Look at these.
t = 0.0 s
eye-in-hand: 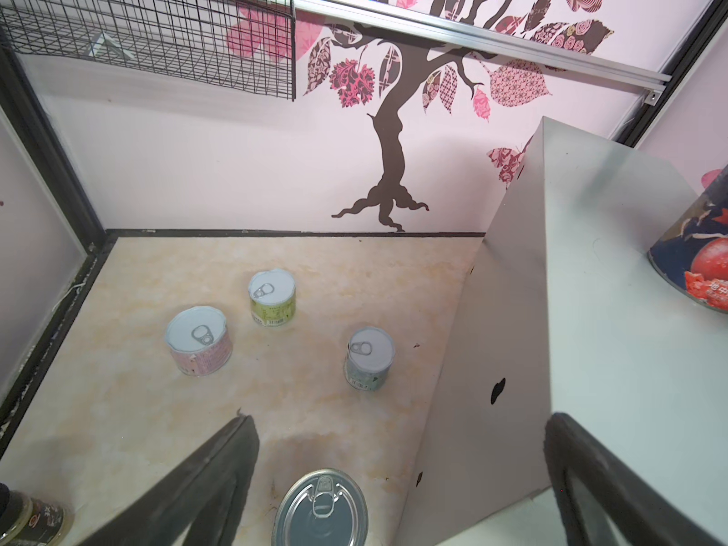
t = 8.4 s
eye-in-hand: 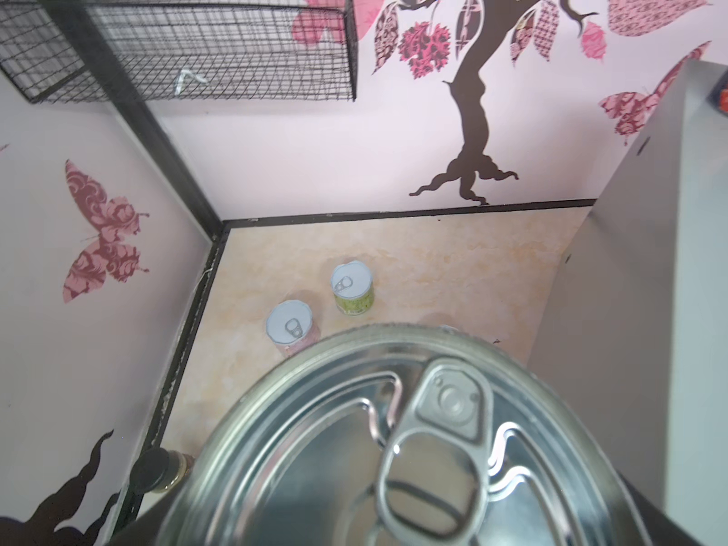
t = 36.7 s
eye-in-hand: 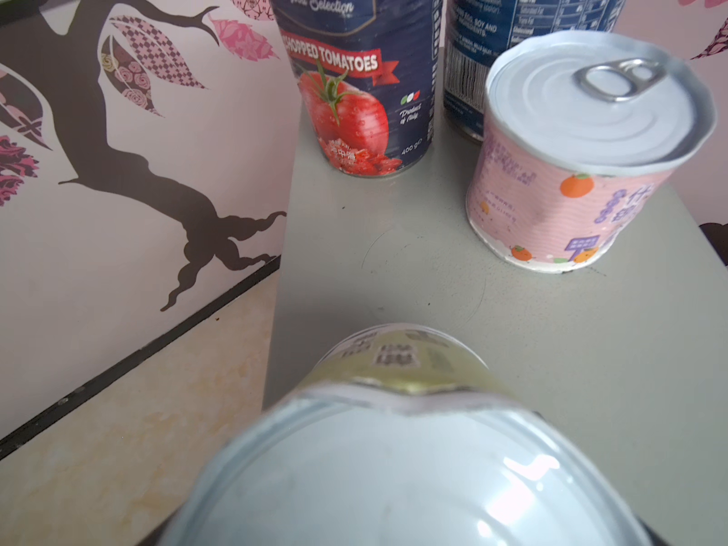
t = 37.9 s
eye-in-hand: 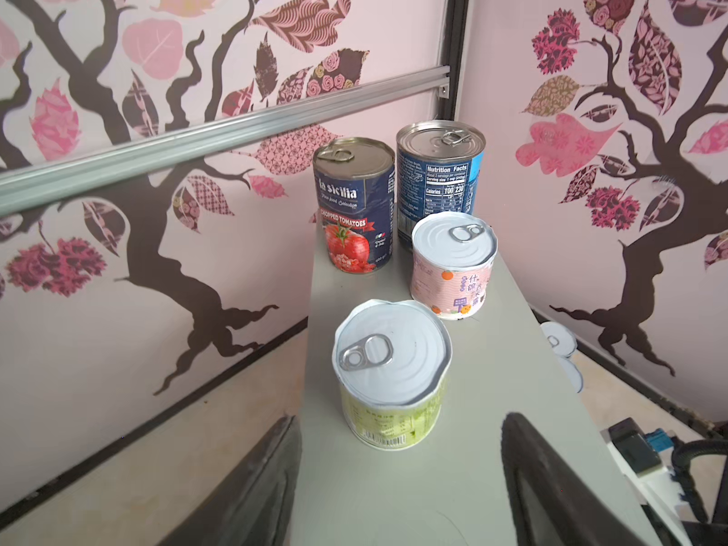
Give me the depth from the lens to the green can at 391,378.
18.0 centimetres
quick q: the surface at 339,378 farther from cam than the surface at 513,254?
nope
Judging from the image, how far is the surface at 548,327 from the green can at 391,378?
55.4 centimetres
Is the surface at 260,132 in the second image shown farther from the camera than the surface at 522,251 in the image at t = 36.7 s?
yep
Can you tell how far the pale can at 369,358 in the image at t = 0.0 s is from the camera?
46.9 centimetres
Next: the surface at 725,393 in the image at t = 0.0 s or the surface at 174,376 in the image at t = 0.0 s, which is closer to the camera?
the surface at 725,393 in the image at t = 0.0 s
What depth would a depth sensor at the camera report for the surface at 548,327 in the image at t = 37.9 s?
59.4 centimetres
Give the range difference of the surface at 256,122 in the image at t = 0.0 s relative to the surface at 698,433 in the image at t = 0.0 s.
44.9 centimetres
